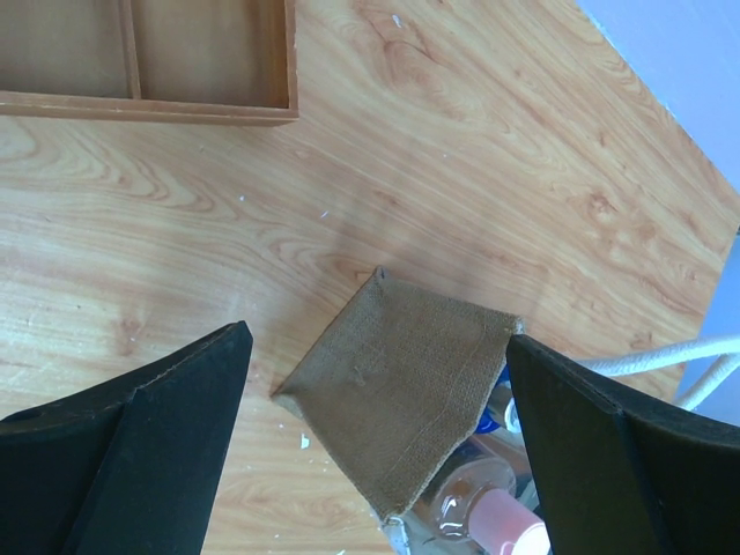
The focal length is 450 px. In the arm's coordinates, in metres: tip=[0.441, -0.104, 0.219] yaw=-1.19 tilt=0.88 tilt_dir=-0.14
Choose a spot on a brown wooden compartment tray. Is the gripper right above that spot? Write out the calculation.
Brown wooden compartment tray: pixel (134, 60)
Where the gripper would land: (230, 268)
Error right in the image ≈ -0.056 m
Error up in the image ≈ 0.126 m
Image right, in the arm's axes = (cos(yaw), sin(yaw)) = (cos(-1.19), sin(-1.19)) = (0.372, -0.928)
Image up, in the arm's axes = (-sin(yaw), cos(yaw)) = (0.928, 0.372)
Move = error right × image right + error up × image up = -0.056 × (0.372, -0.928) + 0.126 × (0.928, 0.372) = (0.096, 0.099) m
Goal = tip + move = (0.441, -0.104) + (0.096, 0.099) = (0.537, -0.005) m
Length of the move = √(0.096² + 0.099²) = 0.138 m
Lined up (within 0.02 m)? 0.138 ≥ 0.02, so no
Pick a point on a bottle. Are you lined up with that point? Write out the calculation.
Bottle: pixel (466, 505)
Where the gripper would land: (230, 268)
Error right in the image ≈ 0.084 m
Error up in the image ≈ -0.115 m
Image right, in the arm's axes = (cos(yaw), sin(yaw)) = (cos(-1.19), sin(-1.19)) = (0.372, -0.928)
Image up, in the arm's axes = (-sin(yaw), cos(yaw)) = (0.928, 0.372)
Move = error right × image right + error up × image up = 0.084 × (0.372, -0.928) + (-0.115) × (0.928, 0.372) = (-0.075, -0.121) m
Goal = tip + move = (0.441, -0.104) + (-0.075, -0.121) = (0.366, -0.225) m
Length of the move = √((-0.075)² + (-0.121)²) = 0.142 m
Lined up (within 0.02 m)? 0.142 ≥ 0.02, so no
